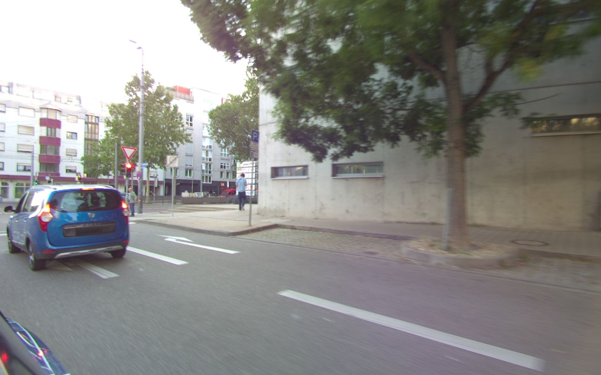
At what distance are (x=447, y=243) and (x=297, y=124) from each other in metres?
5.32

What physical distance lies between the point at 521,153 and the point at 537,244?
133 inches

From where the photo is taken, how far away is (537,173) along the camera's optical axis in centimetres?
964

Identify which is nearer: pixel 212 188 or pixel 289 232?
pixel 289 232

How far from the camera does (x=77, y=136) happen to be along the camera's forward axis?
5339 cm

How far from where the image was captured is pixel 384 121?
8730 mm

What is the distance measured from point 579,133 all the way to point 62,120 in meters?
63.9

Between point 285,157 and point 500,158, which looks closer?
point 500,158

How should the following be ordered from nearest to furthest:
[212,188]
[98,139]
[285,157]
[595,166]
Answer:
[595,166]
[285,157]
[98,139]
[212,188]

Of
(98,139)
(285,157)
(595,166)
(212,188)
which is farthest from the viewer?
(212,188)

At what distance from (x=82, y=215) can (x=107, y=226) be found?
1.67ft

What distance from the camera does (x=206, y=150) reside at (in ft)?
237

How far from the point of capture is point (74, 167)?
53.0 m

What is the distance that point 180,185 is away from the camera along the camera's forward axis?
224ft

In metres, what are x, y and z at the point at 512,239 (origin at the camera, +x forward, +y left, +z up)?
(8.06, -5.20, -1.25)

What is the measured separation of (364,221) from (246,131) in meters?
40.6

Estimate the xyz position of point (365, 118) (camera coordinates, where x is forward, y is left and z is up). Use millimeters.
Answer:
(9244, -1849, 1927)

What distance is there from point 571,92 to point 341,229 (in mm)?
7594

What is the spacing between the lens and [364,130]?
895cm

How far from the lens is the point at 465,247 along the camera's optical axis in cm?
680

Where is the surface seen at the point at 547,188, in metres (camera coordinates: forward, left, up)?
(9.53, -7.16, -0.03)

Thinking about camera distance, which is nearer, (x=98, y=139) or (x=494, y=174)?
(x=494, y=174)

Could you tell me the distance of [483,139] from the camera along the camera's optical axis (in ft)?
22.4
